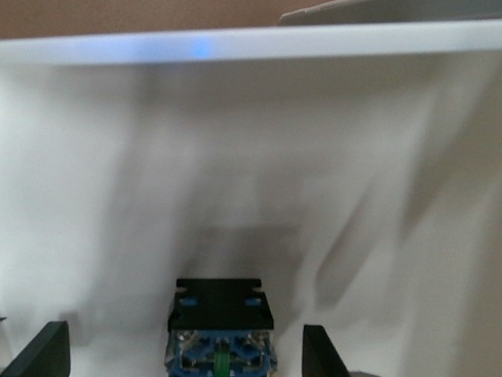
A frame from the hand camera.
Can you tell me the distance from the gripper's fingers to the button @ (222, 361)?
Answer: 4 cm.
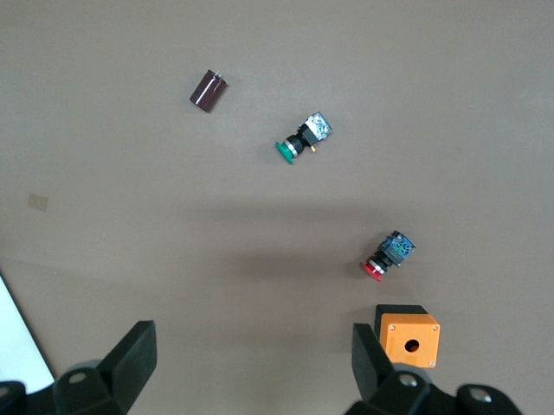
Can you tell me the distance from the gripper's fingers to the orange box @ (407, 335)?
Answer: 40 cm.
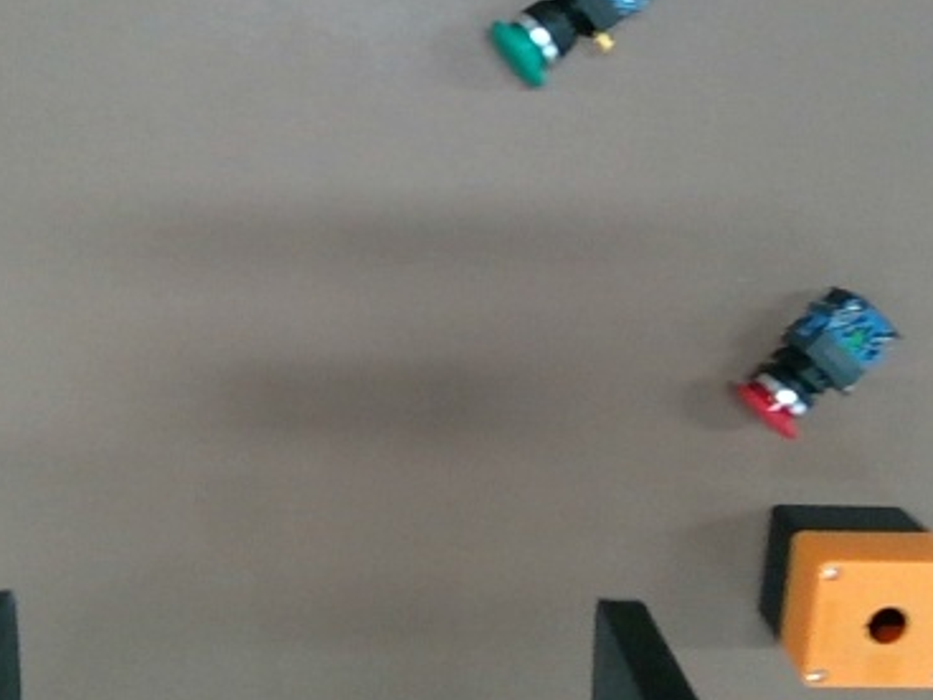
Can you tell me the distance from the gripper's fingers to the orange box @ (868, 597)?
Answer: 43 cm.
